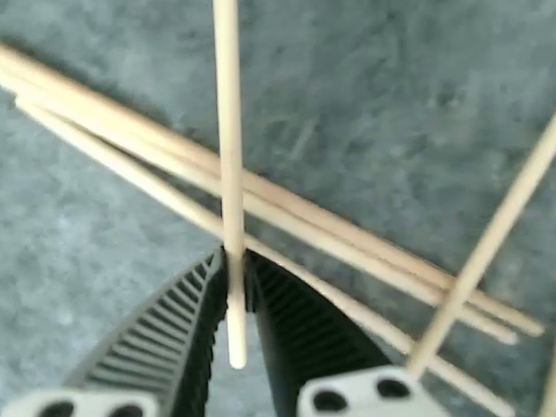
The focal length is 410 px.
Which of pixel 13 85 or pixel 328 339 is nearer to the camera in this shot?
pixel 328 339

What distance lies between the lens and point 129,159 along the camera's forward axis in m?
0.132

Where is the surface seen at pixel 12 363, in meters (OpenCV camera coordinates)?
(-0.104, 0.060, 0.158)

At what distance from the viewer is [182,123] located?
0.128 meters

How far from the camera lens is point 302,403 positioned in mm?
70

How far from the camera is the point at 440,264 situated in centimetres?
13.5

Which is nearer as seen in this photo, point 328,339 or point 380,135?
point 328,339

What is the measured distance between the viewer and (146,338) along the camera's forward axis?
9.0 centimetres

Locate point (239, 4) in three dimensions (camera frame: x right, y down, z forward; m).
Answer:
(-0.011, -0.057, 0.116)

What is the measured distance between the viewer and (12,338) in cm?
15.5

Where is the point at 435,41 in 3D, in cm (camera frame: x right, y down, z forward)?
(4.3, -4.6, 11.3)

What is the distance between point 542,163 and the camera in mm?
121

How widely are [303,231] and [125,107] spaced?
0.226ft

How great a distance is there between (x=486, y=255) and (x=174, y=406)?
10.2cm

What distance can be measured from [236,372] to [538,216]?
0.379 ft

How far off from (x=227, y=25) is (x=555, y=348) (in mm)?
148

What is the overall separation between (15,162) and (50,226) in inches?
0.94

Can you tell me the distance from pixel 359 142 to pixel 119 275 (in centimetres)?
9.5

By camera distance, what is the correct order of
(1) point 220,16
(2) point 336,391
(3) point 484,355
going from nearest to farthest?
(2) point 336,391 → (1) point 220,16 → (3) point 484,355

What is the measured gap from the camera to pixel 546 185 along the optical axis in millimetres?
123

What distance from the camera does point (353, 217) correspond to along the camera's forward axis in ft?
0.438

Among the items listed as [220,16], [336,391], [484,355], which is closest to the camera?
[336,391]
